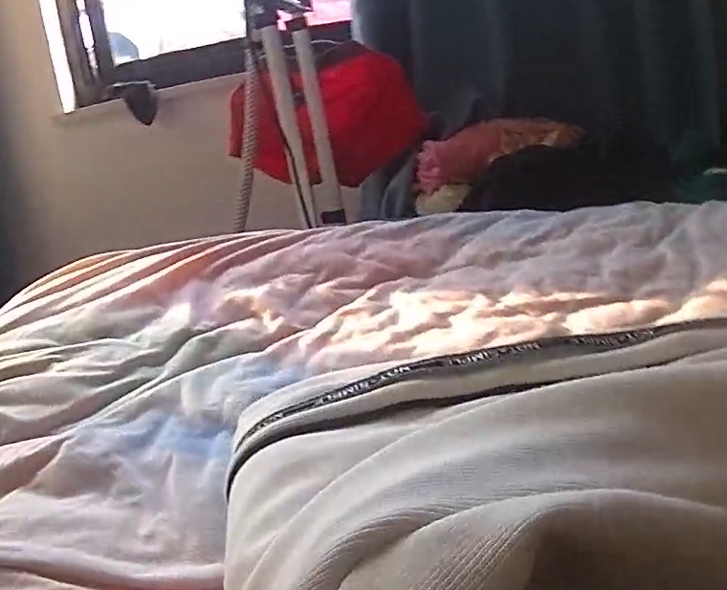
1. Point to the red bag.
<335, 105>
2. In terms of depth, which comes first from the camera: the point at <67, 60> or the bed at pixel <96, 392>?
The bed at pixel <96, 392>.
